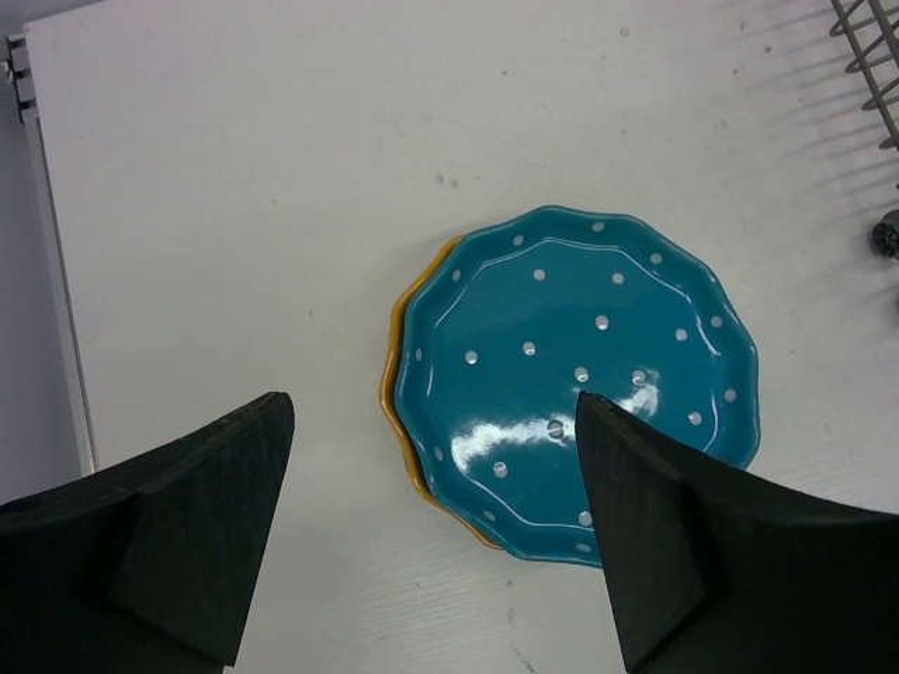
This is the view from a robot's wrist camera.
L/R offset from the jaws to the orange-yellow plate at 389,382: 2.7 cm to the left.
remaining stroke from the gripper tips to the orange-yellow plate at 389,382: 8.6 cm.
